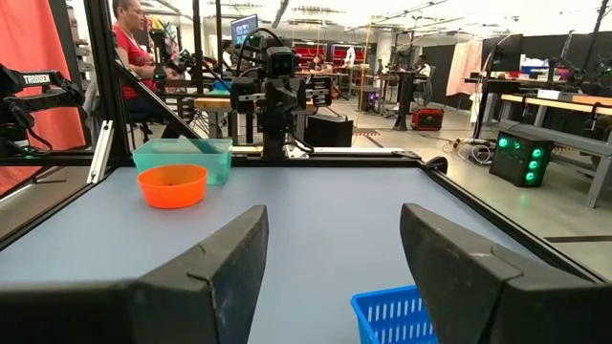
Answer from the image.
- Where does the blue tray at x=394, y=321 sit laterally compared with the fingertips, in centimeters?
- Laterally, the blue tray at x=394, y=321 lies away from the gripper tips by 7.1 centimeters to the right.
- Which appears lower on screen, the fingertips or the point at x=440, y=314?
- In the picture, the point at x=440, y=314 appears lower than the fingertips.
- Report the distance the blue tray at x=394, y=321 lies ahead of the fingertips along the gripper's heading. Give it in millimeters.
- The approach depth from the fingertips to the blue tray at x=394, y=321 is about 113 millimeters.
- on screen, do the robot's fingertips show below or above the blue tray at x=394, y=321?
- In the picture, the robot's fingertips are above the blue tray at x=394, y=321.
